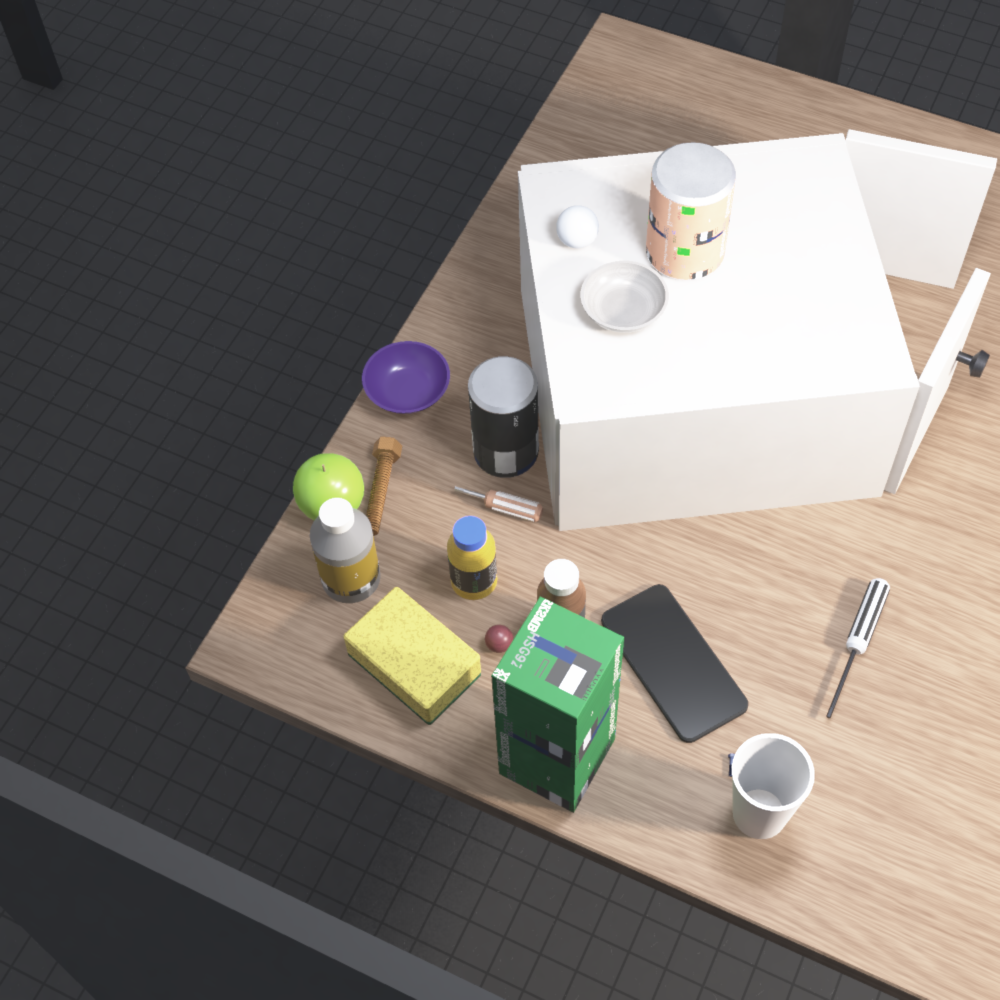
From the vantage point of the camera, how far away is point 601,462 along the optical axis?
1.432 metres

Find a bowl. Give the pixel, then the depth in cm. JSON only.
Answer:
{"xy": [406, 377], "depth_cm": 162.7}

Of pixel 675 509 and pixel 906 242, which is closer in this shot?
pixel 675 509

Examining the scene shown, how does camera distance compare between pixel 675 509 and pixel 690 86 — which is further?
pixel 690 86

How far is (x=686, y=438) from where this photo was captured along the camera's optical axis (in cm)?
141.3

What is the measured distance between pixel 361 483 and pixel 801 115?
2.321 feet

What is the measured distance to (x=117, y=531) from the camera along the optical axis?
8.580ft

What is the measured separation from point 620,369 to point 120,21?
2.239m

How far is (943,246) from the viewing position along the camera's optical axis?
1620 mm

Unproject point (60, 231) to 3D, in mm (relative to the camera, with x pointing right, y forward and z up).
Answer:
(-831, 2961, 508)

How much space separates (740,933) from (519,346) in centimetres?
103.1

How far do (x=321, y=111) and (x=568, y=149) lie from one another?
1.430 meters

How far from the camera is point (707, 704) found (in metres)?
1.423

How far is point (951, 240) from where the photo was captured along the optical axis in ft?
5.281

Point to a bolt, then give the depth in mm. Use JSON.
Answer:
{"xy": [385, 459], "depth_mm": 1557}

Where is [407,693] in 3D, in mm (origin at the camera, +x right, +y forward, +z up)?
(-83, 1405, -174)

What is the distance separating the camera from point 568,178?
1.521 metres

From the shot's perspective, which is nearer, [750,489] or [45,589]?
[750,489]

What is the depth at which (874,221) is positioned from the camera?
1.620 meters
